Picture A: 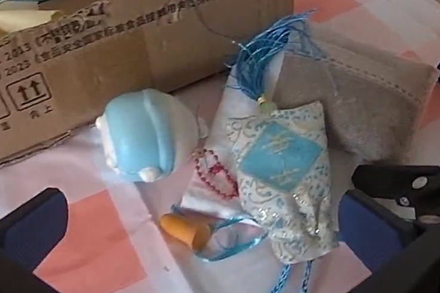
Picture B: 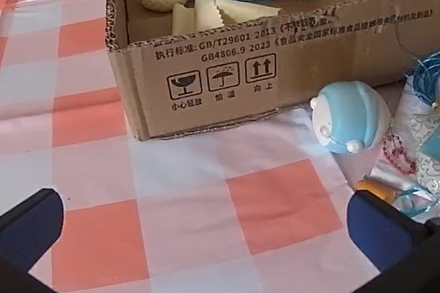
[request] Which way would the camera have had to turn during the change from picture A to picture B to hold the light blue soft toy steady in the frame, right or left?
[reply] right
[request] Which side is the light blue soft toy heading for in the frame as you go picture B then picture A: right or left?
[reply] left
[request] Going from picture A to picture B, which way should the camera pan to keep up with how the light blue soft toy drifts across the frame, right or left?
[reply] right
